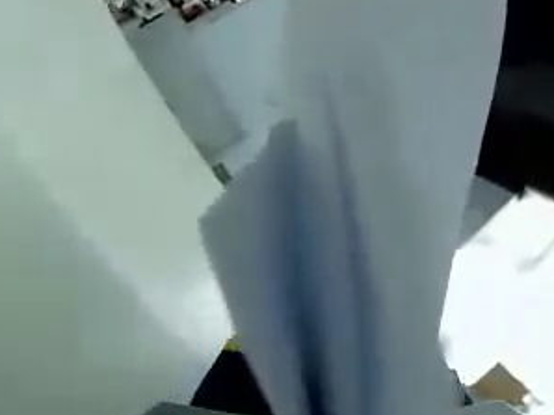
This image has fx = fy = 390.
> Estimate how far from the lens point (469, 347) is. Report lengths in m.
approximately 2.415 m
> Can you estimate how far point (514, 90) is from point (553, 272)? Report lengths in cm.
approximately 150.6 cm
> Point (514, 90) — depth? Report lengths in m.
approximately 2.645 m
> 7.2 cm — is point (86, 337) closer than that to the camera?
no
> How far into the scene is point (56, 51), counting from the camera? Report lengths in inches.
approximately 12.0 in
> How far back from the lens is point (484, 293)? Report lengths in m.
approximately 2.653 m
